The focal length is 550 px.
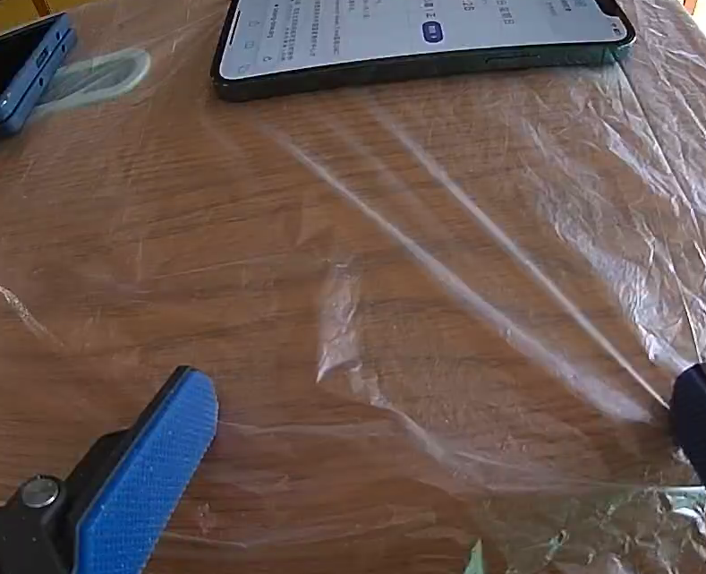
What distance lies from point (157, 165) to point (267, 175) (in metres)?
0.038

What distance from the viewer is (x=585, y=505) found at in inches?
3.80

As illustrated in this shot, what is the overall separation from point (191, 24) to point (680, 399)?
207 millimetres

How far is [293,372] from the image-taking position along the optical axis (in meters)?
0.121

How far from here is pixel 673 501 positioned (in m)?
0.093

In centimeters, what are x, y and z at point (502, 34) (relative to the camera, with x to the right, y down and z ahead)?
(4.6, -8.0, 15.7)

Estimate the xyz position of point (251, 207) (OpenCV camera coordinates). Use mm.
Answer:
(-27, -21, 145)

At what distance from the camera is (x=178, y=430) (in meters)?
0.100

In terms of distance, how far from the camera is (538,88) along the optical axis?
0.153 metres

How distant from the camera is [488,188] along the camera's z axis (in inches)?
5.40

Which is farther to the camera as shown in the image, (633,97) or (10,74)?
(10,74)

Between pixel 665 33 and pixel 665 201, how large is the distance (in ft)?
0.271

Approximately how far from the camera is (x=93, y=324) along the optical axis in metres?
0.135

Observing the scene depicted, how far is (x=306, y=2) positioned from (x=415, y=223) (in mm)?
104

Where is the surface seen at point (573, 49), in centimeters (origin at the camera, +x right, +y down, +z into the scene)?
(6.8, -7.4, 15.1)

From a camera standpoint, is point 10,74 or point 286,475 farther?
point 10,74

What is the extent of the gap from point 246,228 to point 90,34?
0.470ft

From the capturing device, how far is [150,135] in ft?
0.544

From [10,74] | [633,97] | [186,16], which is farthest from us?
[186,16]

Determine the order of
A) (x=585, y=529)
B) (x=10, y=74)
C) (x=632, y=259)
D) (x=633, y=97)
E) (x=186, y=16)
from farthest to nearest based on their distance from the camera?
(x=186, y=16) > (x=10, y=74) > (x=633, y=97) > (x=632, y=259) > (x=585, y=529)

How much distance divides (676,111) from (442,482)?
128mm

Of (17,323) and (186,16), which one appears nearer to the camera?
(17,323)

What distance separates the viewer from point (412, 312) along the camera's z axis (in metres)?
0.124
